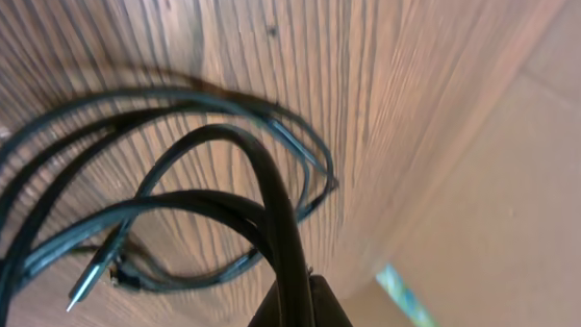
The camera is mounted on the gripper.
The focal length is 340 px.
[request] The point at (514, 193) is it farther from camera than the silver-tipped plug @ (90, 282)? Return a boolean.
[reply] True
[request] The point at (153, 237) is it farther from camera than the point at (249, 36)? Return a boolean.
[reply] True
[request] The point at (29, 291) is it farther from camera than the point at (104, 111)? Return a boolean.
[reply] True
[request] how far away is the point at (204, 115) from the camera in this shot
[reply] It's about 17.0 cm away.
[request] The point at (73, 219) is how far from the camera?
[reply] The depth is 16.9 cm.
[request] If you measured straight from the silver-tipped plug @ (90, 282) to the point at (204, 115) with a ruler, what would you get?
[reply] Around 12.7 cm.
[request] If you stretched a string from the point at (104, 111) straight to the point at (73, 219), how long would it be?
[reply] Roughly 6.5 cm.
